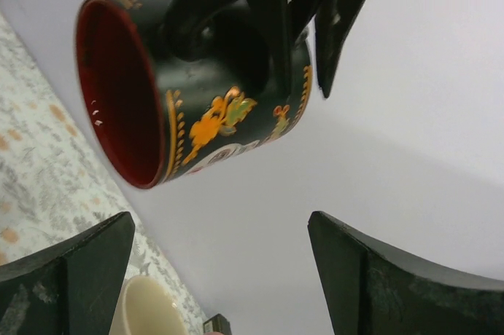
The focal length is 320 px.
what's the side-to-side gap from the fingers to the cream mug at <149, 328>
Left 7.0cm
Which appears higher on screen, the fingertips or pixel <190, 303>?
The fingertips
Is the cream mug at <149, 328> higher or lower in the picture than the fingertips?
Lower
